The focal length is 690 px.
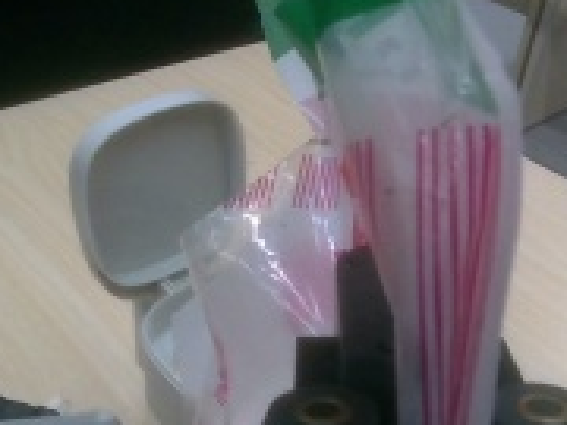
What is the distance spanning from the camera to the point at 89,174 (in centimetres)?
24.4

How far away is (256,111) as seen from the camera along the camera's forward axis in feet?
2.060

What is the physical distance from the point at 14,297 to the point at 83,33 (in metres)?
0.419

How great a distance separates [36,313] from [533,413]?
390 mm

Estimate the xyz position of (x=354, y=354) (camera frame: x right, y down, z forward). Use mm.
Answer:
(9, 17, 82)

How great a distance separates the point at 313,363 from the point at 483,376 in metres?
0.027

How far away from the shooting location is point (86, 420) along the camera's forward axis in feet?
0.514

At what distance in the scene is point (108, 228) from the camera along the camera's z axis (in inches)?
10.34

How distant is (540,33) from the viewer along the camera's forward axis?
5.520 ft

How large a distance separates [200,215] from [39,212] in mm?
245

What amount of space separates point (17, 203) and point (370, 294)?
0.461m

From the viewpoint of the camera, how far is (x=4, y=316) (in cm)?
41.4

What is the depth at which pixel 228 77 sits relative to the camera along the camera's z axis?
67.6cm

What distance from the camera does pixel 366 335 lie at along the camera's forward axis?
0.084m

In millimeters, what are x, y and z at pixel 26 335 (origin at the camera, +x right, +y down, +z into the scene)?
(-148, 72, 402)

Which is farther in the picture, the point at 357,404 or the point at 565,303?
the point at 565,303

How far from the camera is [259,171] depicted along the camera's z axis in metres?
0.550

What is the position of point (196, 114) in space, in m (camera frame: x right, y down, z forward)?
(-0.032, -0.037, 0.266)
